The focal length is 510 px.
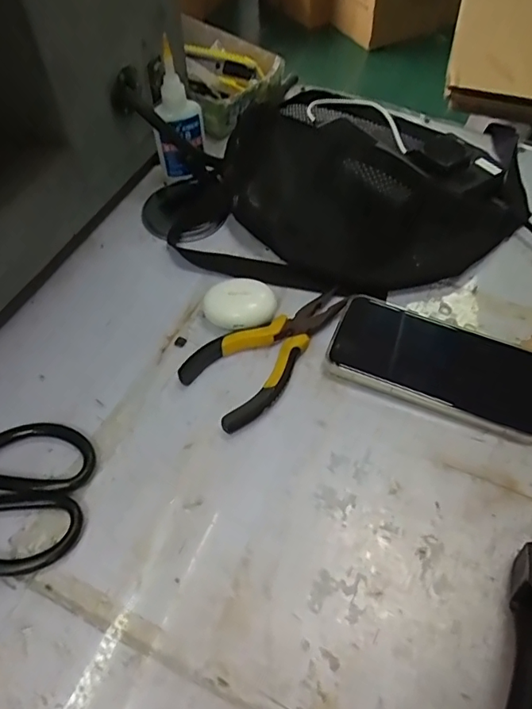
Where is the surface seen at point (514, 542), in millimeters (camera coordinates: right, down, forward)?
(160, 122, 332)

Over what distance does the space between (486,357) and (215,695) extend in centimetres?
29.4

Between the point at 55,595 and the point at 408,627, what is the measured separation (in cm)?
21.4

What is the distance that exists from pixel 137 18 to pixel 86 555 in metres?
0.434

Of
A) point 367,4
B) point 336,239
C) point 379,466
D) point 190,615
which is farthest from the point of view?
point 367,4

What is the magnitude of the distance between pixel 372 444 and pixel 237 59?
0.482 m

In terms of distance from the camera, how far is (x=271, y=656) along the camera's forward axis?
0.298 meters

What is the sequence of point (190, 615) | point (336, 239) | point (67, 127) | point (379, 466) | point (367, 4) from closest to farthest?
point (190, 615), point (379, 466), point (67, 127), point (336, 239), point (367, 4)

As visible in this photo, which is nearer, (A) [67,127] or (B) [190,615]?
(B) [190,615]

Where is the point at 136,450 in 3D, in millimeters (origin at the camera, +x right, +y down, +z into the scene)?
(-93, 69, 370)

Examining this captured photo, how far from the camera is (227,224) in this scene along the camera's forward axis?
1.624 ft

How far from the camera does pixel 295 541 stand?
333 millimetres

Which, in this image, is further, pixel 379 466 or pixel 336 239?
pixel 336 239

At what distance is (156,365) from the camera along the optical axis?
40.6 cm

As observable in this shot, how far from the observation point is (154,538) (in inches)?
13.18

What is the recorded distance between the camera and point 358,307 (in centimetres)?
41.9

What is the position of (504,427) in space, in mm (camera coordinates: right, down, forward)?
(170, 52, 366)

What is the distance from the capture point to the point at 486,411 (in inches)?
14.47

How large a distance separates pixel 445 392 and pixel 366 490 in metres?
0.095

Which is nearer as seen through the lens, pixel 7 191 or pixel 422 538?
pixel 422 538

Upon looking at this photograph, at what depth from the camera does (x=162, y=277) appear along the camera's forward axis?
1.509ft

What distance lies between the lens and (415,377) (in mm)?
383

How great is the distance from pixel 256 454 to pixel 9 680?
7.63 inches
